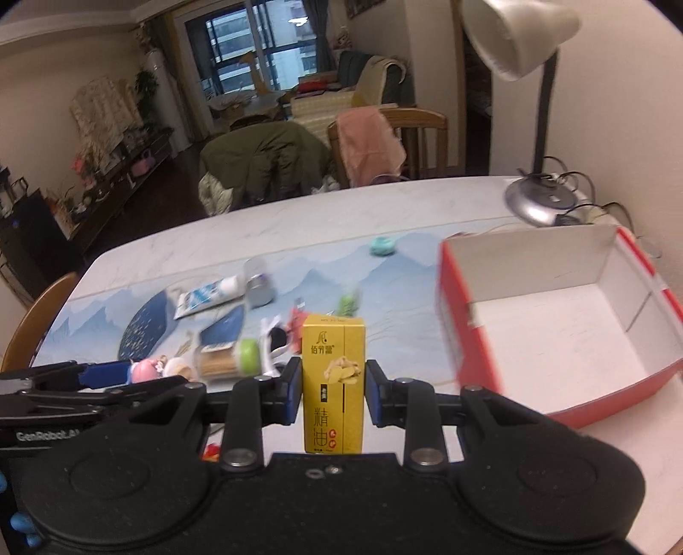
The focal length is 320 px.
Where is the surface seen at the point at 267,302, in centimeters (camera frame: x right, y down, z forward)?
(-9.9, 1.6, 45.8)

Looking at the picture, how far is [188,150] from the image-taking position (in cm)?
395.3

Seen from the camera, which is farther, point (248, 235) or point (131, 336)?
point (248, 235)

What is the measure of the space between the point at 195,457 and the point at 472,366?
26.1 centimetres

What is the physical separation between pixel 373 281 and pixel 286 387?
35.9cm

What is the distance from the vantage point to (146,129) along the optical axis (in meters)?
3.335

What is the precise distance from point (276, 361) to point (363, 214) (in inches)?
12.89

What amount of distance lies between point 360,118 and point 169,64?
172.02 inches

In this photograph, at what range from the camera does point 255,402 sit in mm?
83

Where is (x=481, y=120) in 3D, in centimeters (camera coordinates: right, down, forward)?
(159.1, -186.8, 285.7)

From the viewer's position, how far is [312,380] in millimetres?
129

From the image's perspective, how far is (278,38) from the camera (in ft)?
11.251

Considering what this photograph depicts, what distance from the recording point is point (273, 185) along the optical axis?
1.302 meters

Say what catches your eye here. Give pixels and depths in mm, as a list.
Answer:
- white tube (209, 295): 457 mm
- grey jar (259, 286): 437 mm
- desk lamp (538, 200): 487 mm
- open red box (567, 324): 335 mm
- upright yellow carton (334, 384): 129 mm
- green lid (249, 357): 346 mm

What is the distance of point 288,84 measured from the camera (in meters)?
3.940

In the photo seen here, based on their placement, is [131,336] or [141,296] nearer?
[131,336]

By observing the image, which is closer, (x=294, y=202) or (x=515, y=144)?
(x=294, y=202)

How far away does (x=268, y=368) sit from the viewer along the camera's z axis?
353mm
